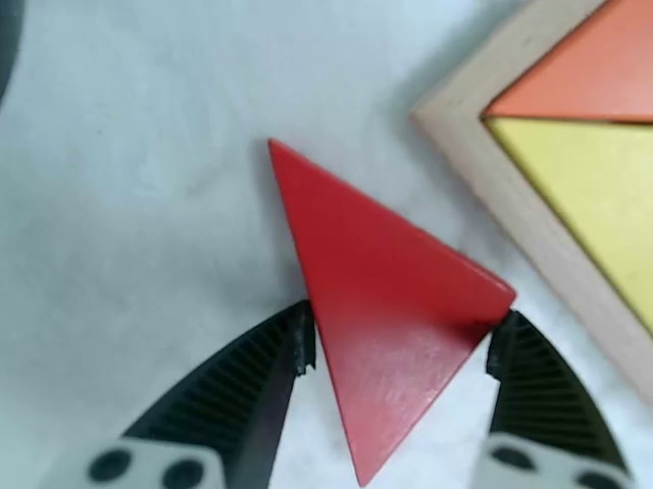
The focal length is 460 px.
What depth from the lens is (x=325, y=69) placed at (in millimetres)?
115

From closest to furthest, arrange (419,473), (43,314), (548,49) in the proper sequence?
(548,49) < (43,314) < (419,473)

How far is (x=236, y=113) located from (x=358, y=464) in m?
0.10

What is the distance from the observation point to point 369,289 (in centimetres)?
12.1

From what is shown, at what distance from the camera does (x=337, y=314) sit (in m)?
0.12

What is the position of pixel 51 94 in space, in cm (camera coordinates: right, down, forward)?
(-7.2, -3.8, 11.6)

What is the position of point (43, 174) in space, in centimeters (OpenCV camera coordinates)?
(-7.8, -1.9, 12.3)

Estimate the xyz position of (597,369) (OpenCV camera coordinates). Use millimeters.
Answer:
(79, 38, 141)

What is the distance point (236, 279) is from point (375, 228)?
44 millimetres

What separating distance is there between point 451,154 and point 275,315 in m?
0.06

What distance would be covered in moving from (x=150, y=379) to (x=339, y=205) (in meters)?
0.08

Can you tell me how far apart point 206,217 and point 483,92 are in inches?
3.10

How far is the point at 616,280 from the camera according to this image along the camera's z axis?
12.7cm

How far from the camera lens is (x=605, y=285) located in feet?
0.42

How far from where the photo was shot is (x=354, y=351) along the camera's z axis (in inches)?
4.97

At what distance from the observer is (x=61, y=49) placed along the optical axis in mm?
113

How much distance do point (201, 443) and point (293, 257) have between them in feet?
0.19

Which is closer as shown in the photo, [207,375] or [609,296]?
[207,375]

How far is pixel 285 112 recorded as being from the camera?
0.12 metres

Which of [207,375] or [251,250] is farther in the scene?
[251,250]

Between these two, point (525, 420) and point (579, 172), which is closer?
point (525, 420)

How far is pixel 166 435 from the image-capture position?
0.08 meters

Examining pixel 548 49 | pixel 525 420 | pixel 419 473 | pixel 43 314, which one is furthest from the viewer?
pixel 419 473
